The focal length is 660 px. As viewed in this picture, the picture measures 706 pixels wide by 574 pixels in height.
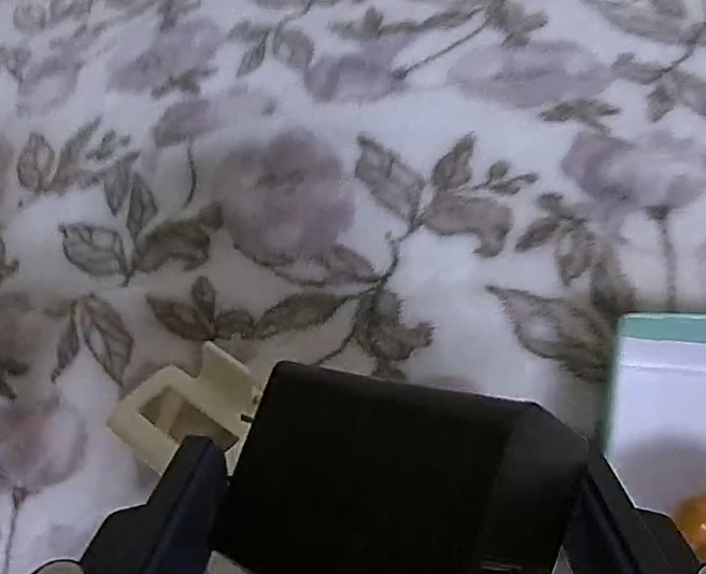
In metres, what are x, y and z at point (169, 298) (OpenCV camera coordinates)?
(-0.077, 0.005, 0.271)

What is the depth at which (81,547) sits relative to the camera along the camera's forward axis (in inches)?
8.86

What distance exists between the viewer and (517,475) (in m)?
0.08

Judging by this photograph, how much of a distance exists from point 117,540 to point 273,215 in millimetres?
208

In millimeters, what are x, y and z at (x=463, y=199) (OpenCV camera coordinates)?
(45, -36, 267)

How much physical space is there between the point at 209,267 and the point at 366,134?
0.09 metres

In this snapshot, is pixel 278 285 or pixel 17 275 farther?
pixel 17 275

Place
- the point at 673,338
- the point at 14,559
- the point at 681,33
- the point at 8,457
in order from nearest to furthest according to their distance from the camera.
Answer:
the point at 673,338
the point at 14,559
the point at 8,457
the point at 681,33

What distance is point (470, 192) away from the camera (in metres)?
0.27

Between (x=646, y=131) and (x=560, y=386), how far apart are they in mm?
128

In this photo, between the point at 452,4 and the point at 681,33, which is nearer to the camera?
the point at 681,33

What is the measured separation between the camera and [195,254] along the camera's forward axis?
0.28 meters

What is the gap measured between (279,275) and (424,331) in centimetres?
6.5

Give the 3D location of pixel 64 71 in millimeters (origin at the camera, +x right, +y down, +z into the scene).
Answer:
(-188, -138, 384)

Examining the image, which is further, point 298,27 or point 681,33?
point 298,27

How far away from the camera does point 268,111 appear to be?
12.56 inches

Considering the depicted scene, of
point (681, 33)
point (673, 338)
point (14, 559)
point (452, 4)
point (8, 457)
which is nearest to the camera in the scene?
point (673, 338)

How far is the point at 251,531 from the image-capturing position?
9.7cm

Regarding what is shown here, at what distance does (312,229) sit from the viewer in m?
0.28

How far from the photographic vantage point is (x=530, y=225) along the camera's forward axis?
25.5cm

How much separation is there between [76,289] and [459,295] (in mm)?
170

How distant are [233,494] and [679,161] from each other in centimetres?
24.1

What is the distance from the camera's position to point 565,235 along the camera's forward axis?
0.25 m
